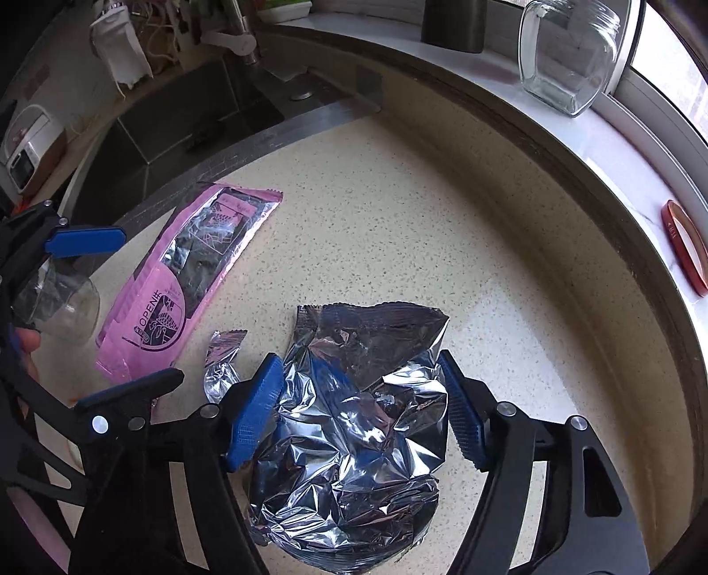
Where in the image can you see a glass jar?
(571, 58)

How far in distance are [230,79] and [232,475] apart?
2.679ft

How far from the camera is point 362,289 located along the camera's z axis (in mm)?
137

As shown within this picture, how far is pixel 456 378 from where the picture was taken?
0.088 meters

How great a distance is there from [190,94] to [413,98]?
0.700 metres

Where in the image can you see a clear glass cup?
[66, 305]

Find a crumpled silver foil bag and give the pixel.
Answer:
(354, 423)

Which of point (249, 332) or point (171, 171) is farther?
point (171, 171)

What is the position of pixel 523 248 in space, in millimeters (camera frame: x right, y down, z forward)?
(101, -25, 142)

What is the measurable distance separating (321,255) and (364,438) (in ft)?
0.320

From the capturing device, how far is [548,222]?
121mm

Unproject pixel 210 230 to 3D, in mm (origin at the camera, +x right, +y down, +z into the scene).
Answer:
(-90, -36, 145)

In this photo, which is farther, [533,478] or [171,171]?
[171,171]

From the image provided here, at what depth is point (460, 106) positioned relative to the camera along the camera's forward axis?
0.132m

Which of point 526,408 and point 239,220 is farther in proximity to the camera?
point 239,220

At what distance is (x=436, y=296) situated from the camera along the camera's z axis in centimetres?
13.3

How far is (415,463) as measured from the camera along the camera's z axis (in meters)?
0.077

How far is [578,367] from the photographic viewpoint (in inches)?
4.27

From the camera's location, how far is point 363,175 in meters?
0.172

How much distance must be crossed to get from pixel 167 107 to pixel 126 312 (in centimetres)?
72.4
